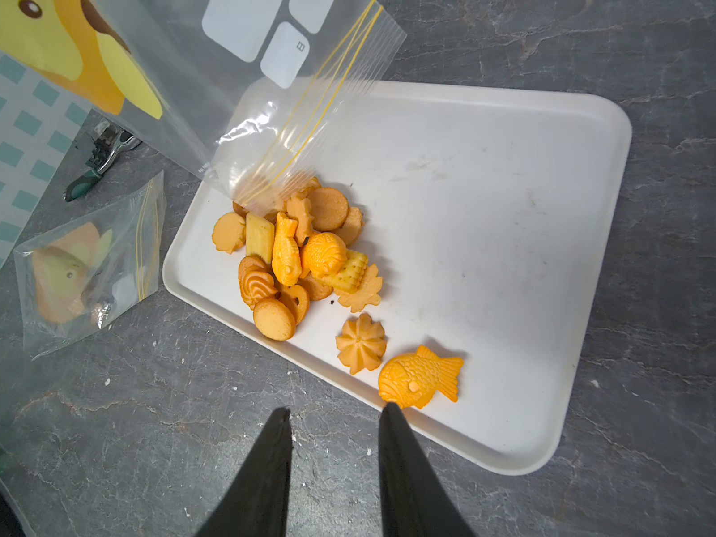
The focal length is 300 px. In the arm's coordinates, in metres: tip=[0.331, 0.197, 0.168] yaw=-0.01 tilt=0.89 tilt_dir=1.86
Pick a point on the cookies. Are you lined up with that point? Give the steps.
Cookies: at (308, 261)
Where the gripper would land, going straight down: (399, 405)
Offset right in the picture ~ -0.067 m
Offset up in the picture ~ 0.108 m
Picture right, in the arm's axes = (cos(yaw), sin(yaw)) = (cos(-0.01), sin(-0.01)) = (1.000, -0.010)
Picture up, in the arm's axes = (-sin(yaw), cos(yaw)) = (0.010, 1.000)
Move = offset right * picture right + offset up * picture up = -0.067 * (1.000, -0.010) + 0.108 * (0.010, 1.000) = (-0.066, 0.109) m
Target = tip + move = (0.331, 0.197) + (-0.066, 0.109) = (0.265, 0.306) m
Distance to move = sqrt((-0.066)**2 + 0.109**2) = 0.127 m
Lined up (within 0.02 m)? 0.127 >= 0.02, so no
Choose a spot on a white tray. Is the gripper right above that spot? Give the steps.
White tray: at (490, 209)
Where the gripper would land, going straight down: (399, 405)
Offset right in the picture ~ 0.087 m
Offset up in the picture ~ 0.142 m
Picture right, in the arm's axes = (cos(yaw), sin(yaw)) = (cos(-0.01), sin(-0.01)) = (1.000, -0.010)
Picture up, in the arm's axes = (-sin(yaw), cos(yaw)) = (0.010, 1.000)
Move = offset right * picture right + offset up * picture up = 0.087 * (1.000, -0.010) + 0.142 * (0.010, 1.000) = (0.088, 0.141) m
Target = tip + move = (0.331, 0.197) + (0.088, 0.141) = (0.419, 0.338) m
Distance to move = sqrt(0.088**2 + 0.141**2) = 0.166 m
Lined up (within 0.02 m)? 0.166 >= 0.02, so no
